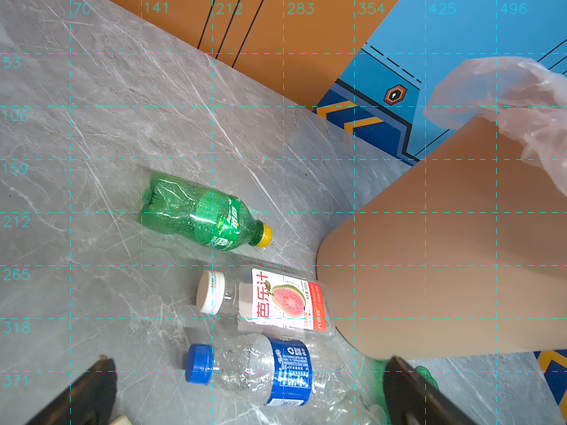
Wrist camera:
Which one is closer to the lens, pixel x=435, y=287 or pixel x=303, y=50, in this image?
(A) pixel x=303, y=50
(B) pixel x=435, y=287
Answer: (B) pixel x=435, y=287
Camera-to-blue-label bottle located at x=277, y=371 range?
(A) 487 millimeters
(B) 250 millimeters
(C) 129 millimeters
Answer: (B) 250 millimeters
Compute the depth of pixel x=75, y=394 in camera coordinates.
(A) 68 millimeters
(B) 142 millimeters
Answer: (A) 68 millimeters
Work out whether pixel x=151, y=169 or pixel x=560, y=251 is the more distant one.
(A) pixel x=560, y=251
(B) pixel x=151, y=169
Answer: (B) pixel x=151, y=169
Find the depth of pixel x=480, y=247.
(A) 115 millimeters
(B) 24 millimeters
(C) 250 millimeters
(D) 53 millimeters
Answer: (C) 250 millimeters
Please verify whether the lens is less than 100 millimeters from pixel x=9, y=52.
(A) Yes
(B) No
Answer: (B) No
